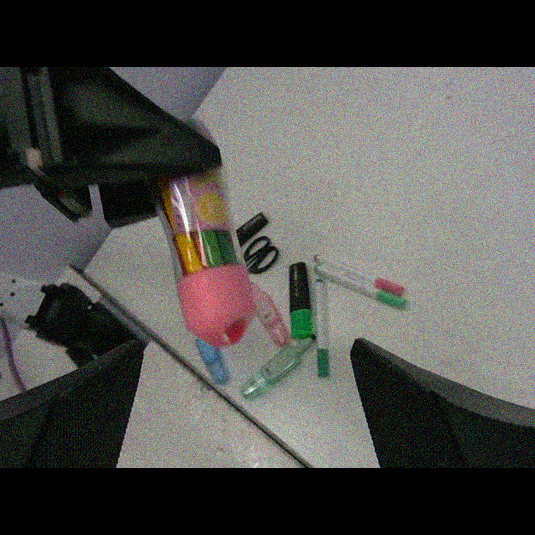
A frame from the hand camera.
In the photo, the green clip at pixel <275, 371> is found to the right of the gripper.
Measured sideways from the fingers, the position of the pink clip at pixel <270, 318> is 0.03 metres to the right.
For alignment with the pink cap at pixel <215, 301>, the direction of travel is left.
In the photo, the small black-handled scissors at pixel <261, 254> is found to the right of the gripper.
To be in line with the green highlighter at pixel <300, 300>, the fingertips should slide 0.06 metres to the right.
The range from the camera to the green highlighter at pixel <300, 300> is 0.45 metres.
